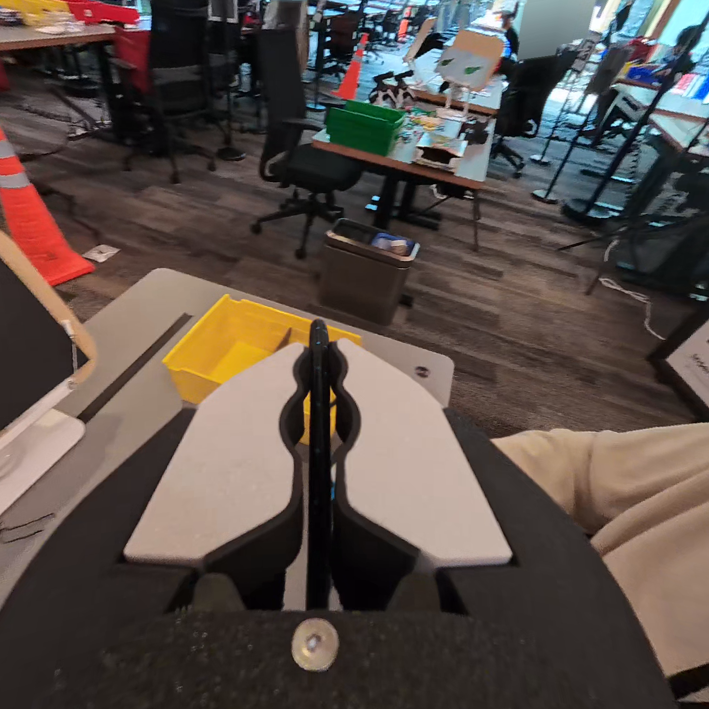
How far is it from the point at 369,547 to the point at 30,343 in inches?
23.04

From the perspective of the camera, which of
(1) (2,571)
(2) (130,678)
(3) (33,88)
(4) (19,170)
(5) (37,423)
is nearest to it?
(2) (130,678)

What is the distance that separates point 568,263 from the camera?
2.923 m

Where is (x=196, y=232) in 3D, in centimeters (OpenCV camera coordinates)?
(-99.1, -75.5, 238.8)

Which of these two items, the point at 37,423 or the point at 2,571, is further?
the point at 37,423

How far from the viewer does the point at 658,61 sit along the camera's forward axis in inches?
180.85

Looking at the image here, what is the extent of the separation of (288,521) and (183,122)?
14.829ft

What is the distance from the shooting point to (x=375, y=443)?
8.5 cm

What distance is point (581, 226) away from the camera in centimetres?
348.0

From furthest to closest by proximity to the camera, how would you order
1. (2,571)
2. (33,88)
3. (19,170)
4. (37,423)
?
1. (33,88)
2. (19,170)
3. (37,423)
4. (2,571)

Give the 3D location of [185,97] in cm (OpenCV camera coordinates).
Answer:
(-117.9, -176.4, 269.3)

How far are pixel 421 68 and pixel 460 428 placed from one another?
3441 mm

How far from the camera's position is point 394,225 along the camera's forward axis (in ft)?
9.476

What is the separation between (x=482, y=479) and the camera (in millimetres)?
78

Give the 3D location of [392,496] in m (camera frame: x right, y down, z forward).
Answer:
(0.007, 0.027, 0.073)

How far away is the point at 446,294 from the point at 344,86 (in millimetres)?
3928

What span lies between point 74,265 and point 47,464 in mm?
1749

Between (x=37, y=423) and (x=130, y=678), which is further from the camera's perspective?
(x=37, y=423)

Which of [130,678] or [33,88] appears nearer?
[130,678]

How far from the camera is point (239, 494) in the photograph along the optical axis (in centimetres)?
7.0

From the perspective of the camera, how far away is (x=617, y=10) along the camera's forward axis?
5144 mm

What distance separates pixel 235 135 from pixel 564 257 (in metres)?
3.102

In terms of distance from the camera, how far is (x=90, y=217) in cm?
230.1
